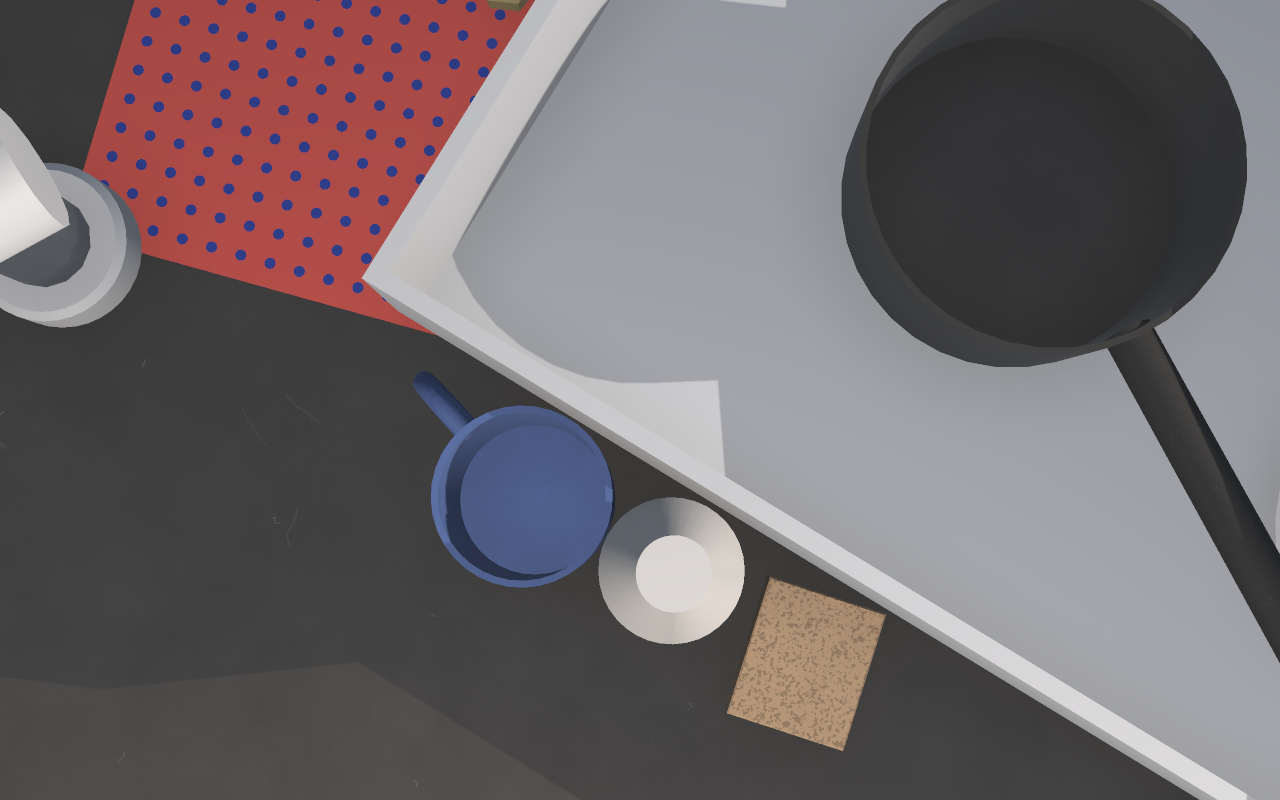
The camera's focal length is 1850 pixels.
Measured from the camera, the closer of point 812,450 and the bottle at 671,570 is the bottle at 671,570.
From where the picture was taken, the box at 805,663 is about 86.8 centimeters away.
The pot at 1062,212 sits 89.7 centimeters from the camera.
